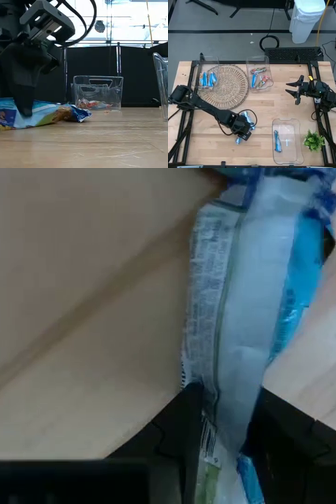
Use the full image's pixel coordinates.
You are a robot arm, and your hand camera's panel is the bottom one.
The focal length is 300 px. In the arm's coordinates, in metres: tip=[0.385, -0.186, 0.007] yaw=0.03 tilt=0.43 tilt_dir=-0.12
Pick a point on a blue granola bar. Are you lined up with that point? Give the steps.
Blue granola bar: at (241, 346)
Going straight down, the gripper lands at: (203, 374)
Error right in the image ≈ -0.003 m
Error up in the image ≈ 0.026 m
Image right, in the arm's axes = (cos(yaw), sin(yaw)) = (cos(0.03), sin(0.03)) = (1.000, 0.030)
Image up, in the arm's axes = (-sin(yaw), cos(yaw)) = (-0.030, 1.000)
Move = error right * image right + error up * image up = -0.003 * (1.000, 0.030) + 0.026 * (-0.030, 1.000) = (-0.004, 0.026) m
Target = tip + move = (0.385, -0.186) + (-0.004, 0.026) = (0.381, -0.160) m
Distance to move = sqrt((-0.004)^2 + 0.026^2) = 0.026 m
Lined up (within 0.02 m)? 0.026 >= 0.02, so no
